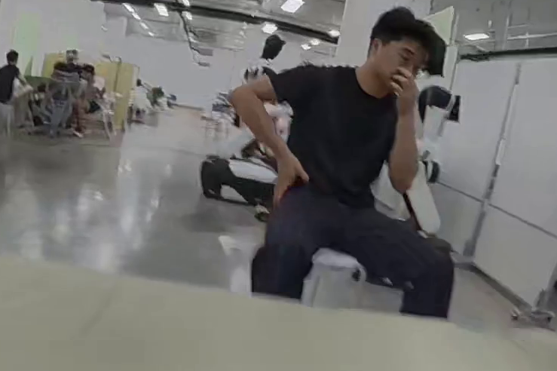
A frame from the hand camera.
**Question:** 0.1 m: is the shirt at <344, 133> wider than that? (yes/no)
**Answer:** yes

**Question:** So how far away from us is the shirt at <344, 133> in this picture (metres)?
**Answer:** About 1.32 m.

